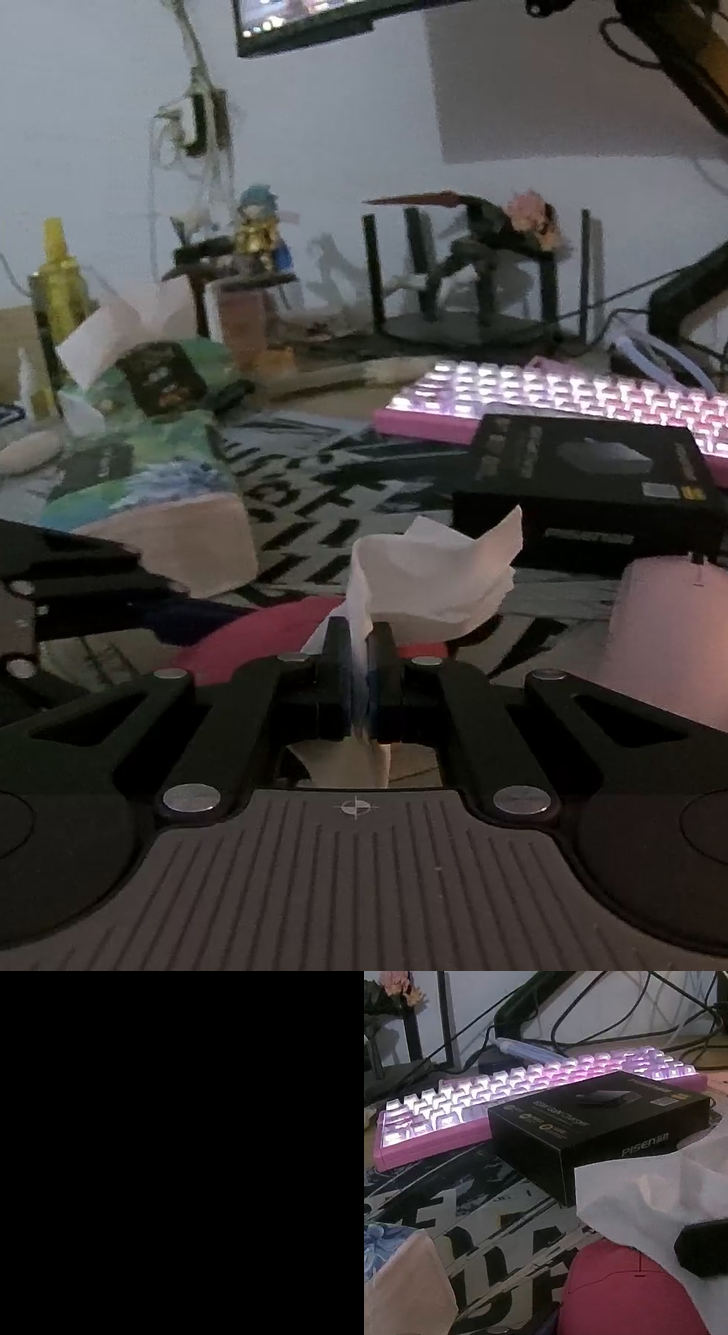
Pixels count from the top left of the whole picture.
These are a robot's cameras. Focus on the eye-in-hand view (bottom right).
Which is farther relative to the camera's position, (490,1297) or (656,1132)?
(656,1132)

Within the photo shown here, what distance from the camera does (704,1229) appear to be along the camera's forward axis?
0.397 ft

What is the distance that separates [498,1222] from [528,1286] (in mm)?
60

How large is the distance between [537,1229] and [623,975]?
0.57 metres

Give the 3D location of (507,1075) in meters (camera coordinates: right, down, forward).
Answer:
(-0.042, -0.081, 0.425)

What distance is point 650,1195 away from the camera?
14.7 cm

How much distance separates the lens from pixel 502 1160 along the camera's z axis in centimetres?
31.0

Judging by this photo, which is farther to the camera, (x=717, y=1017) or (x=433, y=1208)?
(x=717, y=1017)

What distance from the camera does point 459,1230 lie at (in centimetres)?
23.8

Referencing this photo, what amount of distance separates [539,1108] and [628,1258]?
171mm

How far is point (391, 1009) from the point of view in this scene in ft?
1.85

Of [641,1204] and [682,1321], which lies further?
[641,1204]

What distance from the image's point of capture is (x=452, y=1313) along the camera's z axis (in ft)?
0.55

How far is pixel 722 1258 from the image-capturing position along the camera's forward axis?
0.389 feet

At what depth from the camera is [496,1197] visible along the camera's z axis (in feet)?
0.87

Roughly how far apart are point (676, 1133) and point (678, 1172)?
137 millimetres

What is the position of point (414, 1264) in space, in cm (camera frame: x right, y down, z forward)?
(-5.1, 4.0, 14.6)
